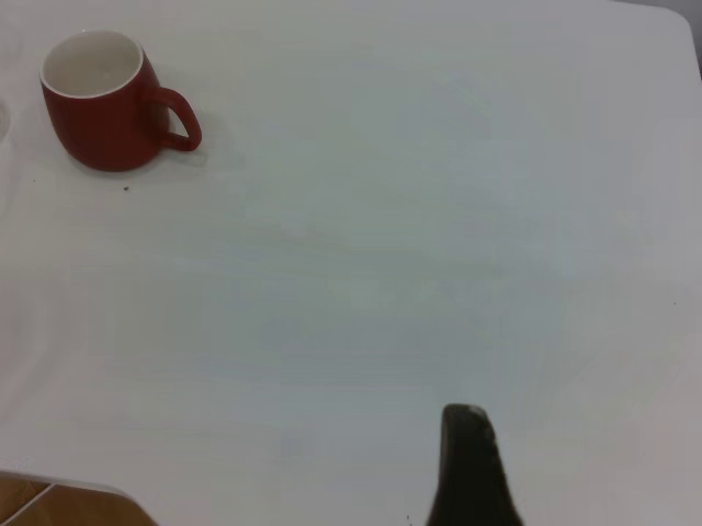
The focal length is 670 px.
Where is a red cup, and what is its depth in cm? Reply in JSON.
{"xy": [105, 122], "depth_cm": 52.6}
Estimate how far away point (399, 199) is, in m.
0.576
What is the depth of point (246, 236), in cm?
55.5
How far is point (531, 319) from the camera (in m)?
0.519
